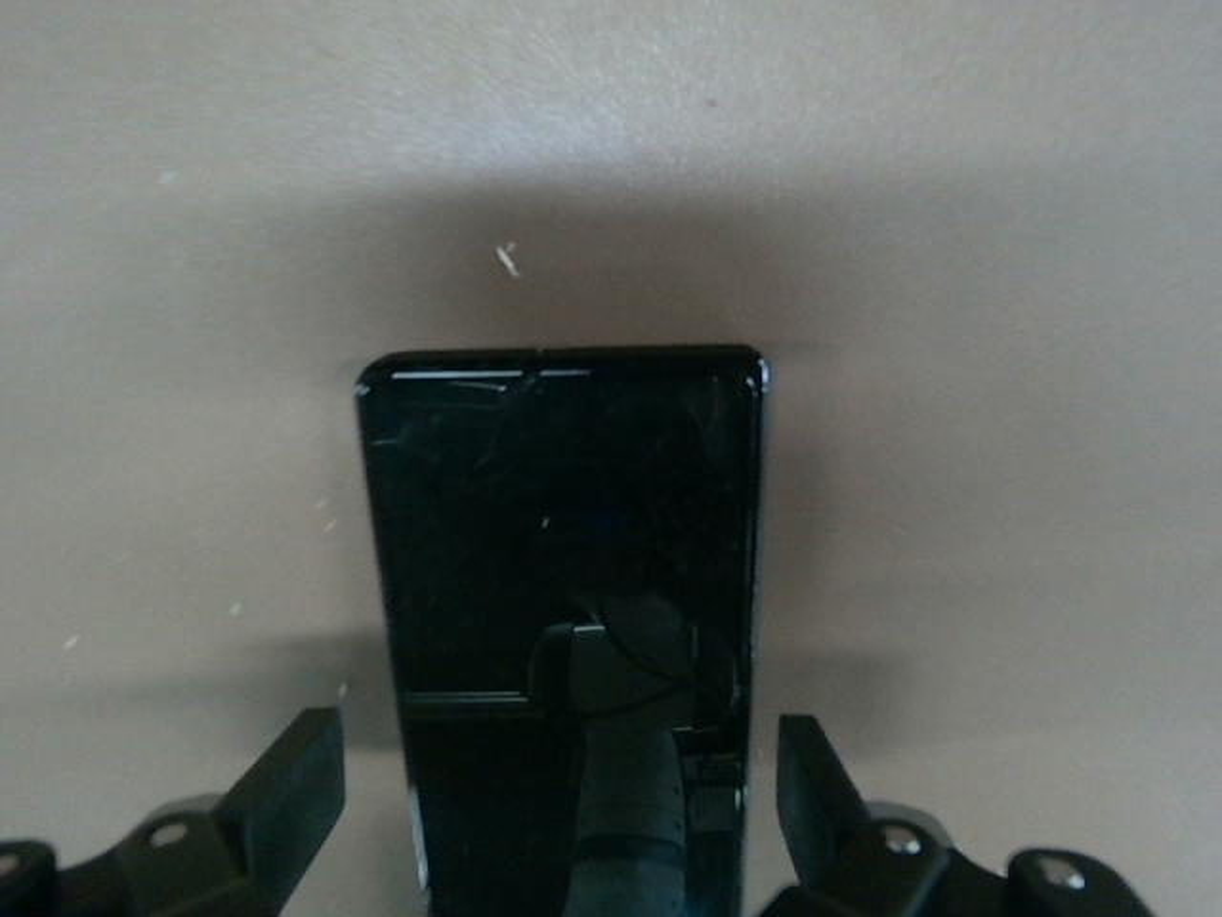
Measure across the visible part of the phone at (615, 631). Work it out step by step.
Real size ~ 6.7 cm
Endpoints: (388, 631), (753, 631)
Size in the image = 753 - 388 = 365 px
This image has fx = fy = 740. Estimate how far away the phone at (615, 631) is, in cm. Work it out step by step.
Depth = focal length * real size / size in the image = 740 * 6.7 / 365 = 13.6 cm
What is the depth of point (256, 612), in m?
0.146
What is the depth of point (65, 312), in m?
0.126
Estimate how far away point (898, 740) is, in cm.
15.6
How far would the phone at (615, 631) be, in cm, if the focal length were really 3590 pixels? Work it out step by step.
Depth = focal length * real size / size in the image = 3590 * 6.7 / 365 = 65.9 cm
